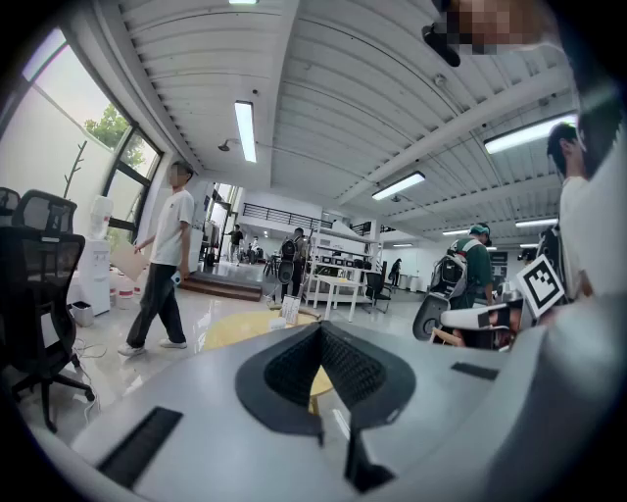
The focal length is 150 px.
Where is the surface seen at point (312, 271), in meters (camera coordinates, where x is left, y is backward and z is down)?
(0.094, -3.322, 0.458)

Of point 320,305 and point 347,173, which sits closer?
point 347,173

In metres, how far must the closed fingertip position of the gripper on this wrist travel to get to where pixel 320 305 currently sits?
3.540

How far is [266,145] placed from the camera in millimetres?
2043

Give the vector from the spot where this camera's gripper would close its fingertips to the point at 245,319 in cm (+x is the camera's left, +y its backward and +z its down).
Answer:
(37.3, -57.2, 29.9)

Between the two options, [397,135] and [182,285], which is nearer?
[397,135]

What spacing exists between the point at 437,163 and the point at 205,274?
213.59 inches

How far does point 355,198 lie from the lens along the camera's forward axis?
3919 mm

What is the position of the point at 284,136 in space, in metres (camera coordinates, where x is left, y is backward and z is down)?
(0.512, -2.026, -1.853)

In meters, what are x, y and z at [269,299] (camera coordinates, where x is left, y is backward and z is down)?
(1.062, -3.226, 1.118)

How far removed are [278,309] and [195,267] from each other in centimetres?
338.3

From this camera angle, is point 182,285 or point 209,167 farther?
point 209,167

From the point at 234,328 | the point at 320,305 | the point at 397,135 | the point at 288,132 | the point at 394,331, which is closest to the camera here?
the point at 234,328

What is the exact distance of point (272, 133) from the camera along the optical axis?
1.744 m

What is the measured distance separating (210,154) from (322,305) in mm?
4313

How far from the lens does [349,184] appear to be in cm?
325.0

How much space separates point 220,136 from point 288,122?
4.330ft

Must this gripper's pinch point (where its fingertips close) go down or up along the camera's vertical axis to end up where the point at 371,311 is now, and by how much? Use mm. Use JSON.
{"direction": "down", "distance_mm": 1476}

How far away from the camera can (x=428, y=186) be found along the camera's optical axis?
2517 mm

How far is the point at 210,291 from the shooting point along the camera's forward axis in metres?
2.651

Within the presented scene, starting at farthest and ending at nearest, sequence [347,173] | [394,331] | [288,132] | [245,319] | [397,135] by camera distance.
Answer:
1. [347,173]
2. [394,331]
3. [288,132]
4. [397,135]
5. [245,319]

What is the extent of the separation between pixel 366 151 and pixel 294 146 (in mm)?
1230

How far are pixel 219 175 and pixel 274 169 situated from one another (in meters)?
1.582

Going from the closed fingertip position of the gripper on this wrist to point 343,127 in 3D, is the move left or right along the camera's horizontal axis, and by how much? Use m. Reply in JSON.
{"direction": "right", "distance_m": 0.372}

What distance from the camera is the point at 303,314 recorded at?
114.4cm

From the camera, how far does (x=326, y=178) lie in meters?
3.165

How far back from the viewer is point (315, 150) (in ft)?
7.504
